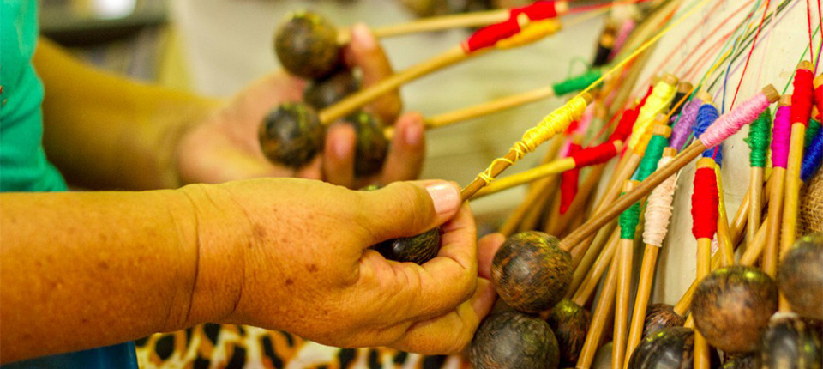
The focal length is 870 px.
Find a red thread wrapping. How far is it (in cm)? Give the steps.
Location: (569, 181)
Opposite edges: (563, 213), (576, 143)
Apparent size = sqrt((576 - 563)^2 + (213 - 143)^2) = 71 px
Physical size ≈ 3.5 cm
Distance = focal length * physical size / apparent size = 870 * 3.5 / 71 = 42.9 cm
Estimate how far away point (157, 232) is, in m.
0.308
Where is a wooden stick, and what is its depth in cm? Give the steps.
Location: (775, 213)
Opposite edges: (770, 275), (787, 94)
Apparent size = sqrt((787 - 770)^2 + (275 - 94)^2) = 182 px
Physical size ≈ 6.6 cm
Distance = focal length * physical size / apparent size = 870 * 6.6 / 182 = 31.5 cm
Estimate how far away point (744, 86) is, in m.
0.376
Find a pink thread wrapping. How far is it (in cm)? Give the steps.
Location: (659, 208)
Opposite edges: (651, 244), (669, 157)
Apparent size = sqrt((669 - 651)^2 + (244 - 157)^2) = 89 px
Physical size ≈ 3.7 cm
Distance = focal length * physical size / apparent size = 870 * 3.7 / 89 = 36.2 cm
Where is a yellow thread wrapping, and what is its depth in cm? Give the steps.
Location: (540, 133)
Opposite edges: (480, 179), (585, 99)
Apparent size = sqrt((585 - 480)^2 + (179 - 99)^2) = 132 px
Physical size ≈ 5.7 cm
Distance = focal length * physical size / apparent size = 870 * 5.7 / 132 = 37.6 cm
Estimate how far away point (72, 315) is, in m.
0.299
